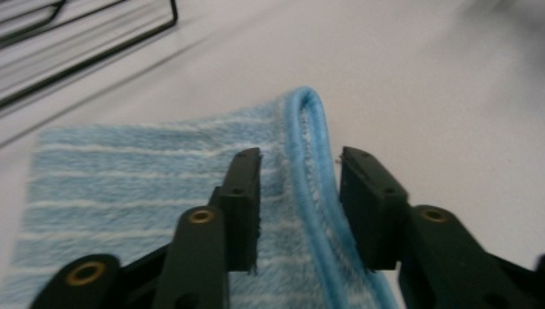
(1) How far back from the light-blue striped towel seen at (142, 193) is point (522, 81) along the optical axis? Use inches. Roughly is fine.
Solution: 4 inches.
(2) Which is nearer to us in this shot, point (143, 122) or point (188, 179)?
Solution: Point (188, 179).
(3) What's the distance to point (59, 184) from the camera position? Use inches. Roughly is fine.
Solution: 5 inches.
